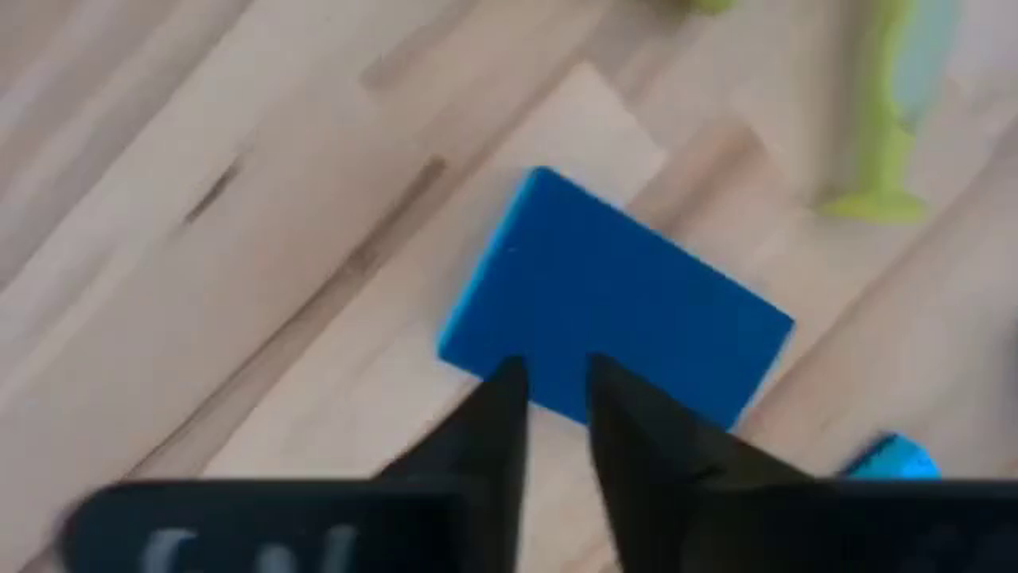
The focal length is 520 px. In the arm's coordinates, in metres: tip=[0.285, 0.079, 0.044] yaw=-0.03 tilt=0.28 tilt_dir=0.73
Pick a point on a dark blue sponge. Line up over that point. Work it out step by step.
Dark blue sponge: at (584, 287)
Going straight down, the gripper lands at: (518, 335)
Gap right in the picture: about 0.020 m
Gap up in the picture: about 0.014 m
Picture right, in the arm's axes = (cos(yaw), sin(yaw)) = (cos(-0.03), sin(-0.03)) = (1.000, -0.030)
Picture up, in the arm's axes = (-sin(yaw), cos(yaw)) = (0.030, 1.000)
Move = gap right * picture right + gap up * picture up = 0.020 * (1.000, -0.030) + 0.014 * (0.030, 1.000) = (0.020, 0.013) m
New position = tip + move = (0.285, 0.079) + (0.020, 0.013) = (0.305, 0.092) m
Length of the move = sqrt(0.020^2 + 0.013^2) = 0.024 m
Lined up to begin with (within 0.02 m)? 0.024 >= 0.02, so no
